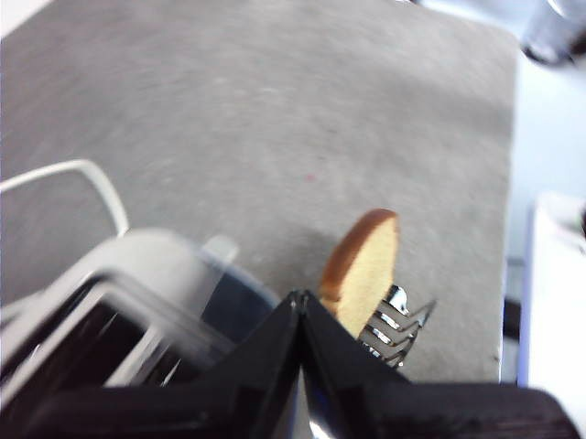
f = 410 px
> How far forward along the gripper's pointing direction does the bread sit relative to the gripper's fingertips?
About 18.8 centimetres.
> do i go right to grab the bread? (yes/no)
Yes.
